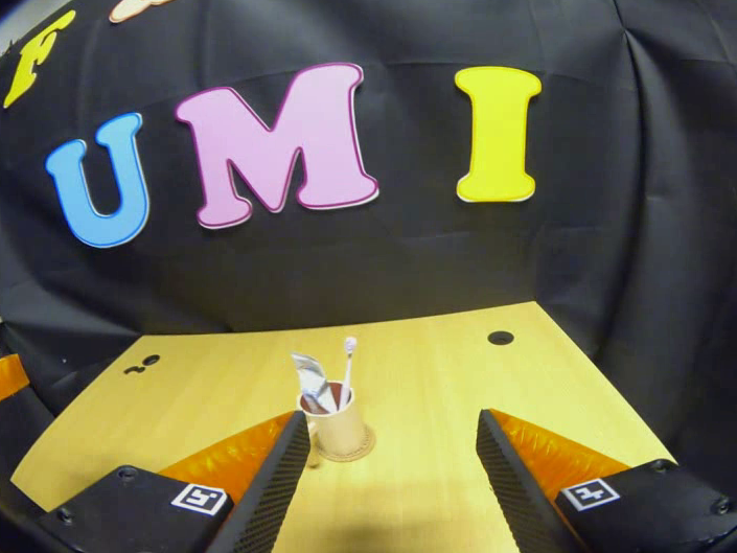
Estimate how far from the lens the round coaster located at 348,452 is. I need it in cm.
42.3cm

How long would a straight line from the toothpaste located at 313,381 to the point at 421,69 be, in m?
0.615m

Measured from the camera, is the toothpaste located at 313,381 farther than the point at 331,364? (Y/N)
N

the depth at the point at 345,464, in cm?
40.0cm

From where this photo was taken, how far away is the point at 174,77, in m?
0.473m

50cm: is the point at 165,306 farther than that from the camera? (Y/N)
Y

